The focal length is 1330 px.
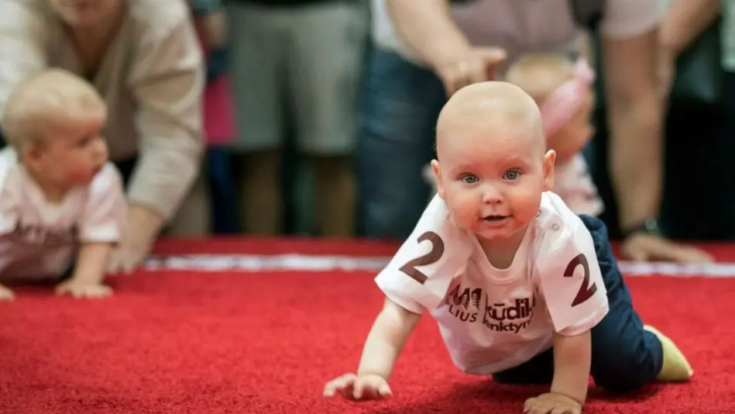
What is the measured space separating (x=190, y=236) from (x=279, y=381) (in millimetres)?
1916

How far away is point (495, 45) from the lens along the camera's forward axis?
10.2ft

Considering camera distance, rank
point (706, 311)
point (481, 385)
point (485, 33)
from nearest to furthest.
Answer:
1. point (481, 385)
2. point (706, 311)
3. point (485, 33)

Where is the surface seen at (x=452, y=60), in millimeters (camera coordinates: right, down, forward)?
(156, -269, 2426)

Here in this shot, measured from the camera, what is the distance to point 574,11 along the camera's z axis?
3034mm

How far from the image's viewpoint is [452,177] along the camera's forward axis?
1.63m

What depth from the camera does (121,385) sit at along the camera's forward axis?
191cm

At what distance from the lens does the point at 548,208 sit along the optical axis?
5.61 ft

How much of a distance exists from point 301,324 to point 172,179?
955 millimetres

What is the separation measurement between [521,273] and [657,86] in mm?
1693

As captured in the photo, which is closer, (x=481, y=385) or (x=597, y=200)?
(x=481, y=385)

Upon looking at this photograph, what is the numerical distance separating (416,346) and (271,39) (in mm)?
1706

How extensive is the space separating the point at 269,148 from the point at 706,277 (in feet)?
4.55

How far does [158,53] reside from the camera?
3276 mm

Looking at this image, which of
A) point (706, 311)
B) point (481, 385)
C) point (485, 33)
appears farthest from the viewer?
point (485, 33)

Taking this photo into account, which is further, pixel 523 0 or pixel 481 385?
pixel 523 0

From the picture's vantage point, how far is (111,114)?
337cm

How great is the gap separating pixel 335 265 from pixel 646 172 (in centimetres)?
81

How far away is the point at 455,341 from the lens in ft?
5.96

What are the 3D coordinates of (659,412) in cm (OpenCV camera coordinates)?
(39, 27, 175)

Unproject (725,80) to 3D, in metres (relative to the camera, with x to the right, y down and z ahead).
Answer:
(1.01, -0.36, 3.72)

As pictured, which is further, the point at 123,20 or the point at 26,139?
the point at 123,20

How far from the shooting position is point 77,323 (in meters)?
2.40
